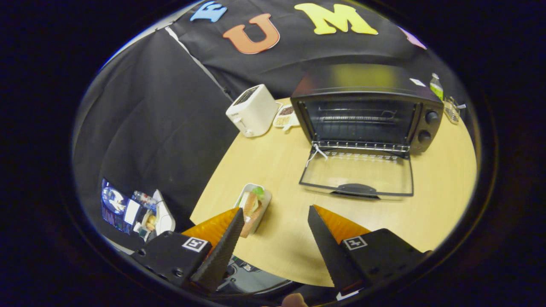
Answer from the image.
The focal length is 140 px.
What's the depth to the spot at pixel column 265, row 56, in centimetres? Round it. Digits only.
51
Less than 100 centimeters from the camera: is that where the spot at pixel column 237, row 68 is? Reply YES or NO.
YES
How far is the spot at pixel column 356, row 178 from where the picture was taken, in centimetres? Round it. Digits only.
27
